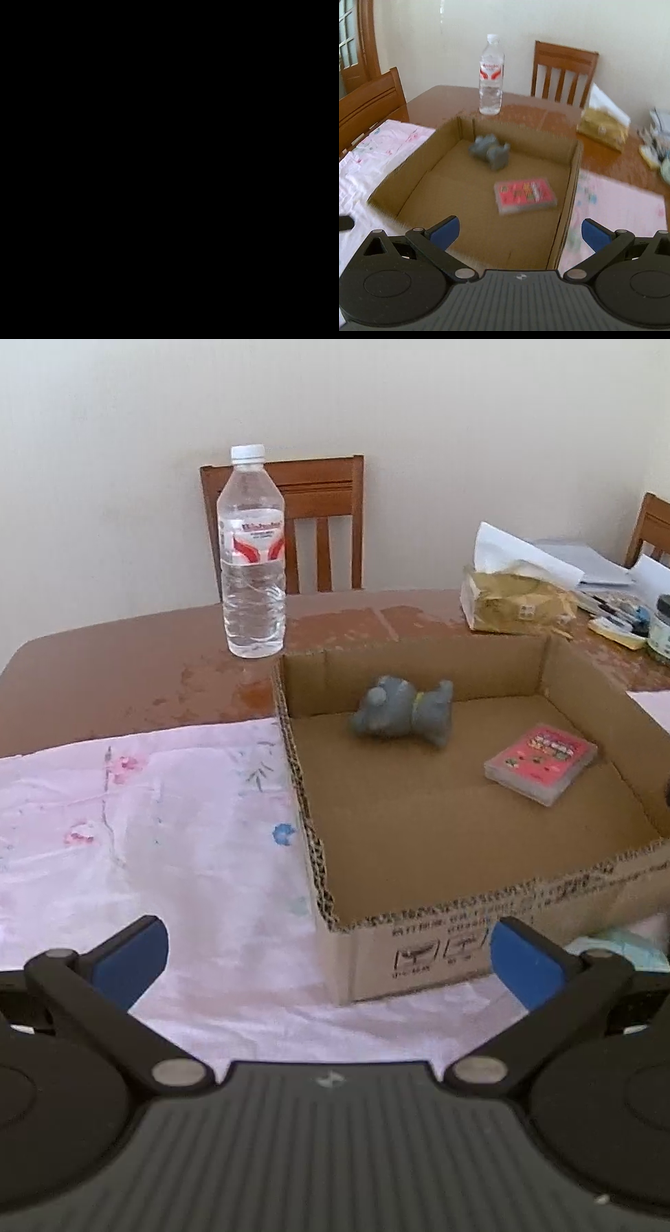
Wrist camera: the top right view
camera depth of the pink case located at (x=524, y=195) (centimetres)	28
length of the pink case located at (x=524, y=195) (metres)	0.09
